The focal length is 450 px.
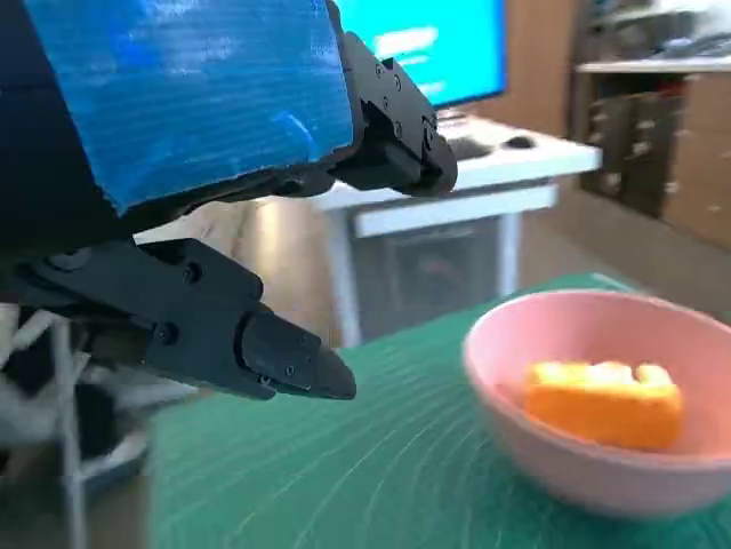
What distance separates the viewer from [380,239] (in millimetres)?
1048

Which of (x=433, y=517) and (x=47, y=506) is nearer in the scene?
(x=433, y=517)

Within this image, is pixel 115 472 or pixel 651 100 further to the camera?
pixel 651 100

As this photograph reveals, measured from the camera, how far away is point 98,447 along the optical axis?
125.3 cm

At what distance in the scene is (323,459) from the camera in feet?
1.219

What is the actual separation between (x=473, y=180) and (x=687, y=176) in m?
1.794

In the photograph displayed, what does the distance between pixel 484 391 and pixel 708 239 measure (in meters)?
2.370

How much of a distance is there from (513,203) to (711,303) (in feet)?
3.952

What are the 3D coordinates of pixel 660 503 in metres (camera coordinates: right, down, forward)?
(0.169, 0.129, 0.253)

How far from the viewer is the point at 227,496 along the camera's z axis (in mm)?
345

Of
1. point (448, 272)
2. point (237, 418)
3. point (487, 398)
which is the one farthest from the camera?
point (448, 272)

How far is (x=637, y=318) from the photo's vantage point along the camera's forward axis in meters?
0.362

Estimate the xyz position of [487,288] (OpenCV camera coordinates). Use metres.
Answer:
(0.315, 0.029, 1.146)

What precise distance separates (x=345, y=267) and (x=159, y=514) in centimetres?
74.1

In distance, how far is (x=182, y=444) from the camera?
0.400m

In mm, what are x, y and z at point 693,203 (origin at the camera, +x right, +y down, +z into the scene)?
(1579, -355, 2121)

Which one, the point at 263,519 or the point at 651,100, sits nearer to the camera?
the point at 263,519

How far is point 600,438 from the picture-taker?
30.8cm

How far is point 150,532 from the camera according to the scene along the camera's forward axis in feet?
1.057

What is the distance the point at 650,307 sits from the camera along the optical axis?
14.03 inches

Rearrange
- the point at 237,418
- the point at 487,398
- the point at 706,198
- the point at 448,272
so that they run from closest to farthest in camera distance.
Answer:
the point at 487,398 → the point at 237,418 → the point at 448,272 → the point at 706,198

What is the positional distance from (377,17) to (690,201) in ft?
6.596

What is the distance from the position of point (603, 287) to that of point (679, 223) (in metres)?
2.086
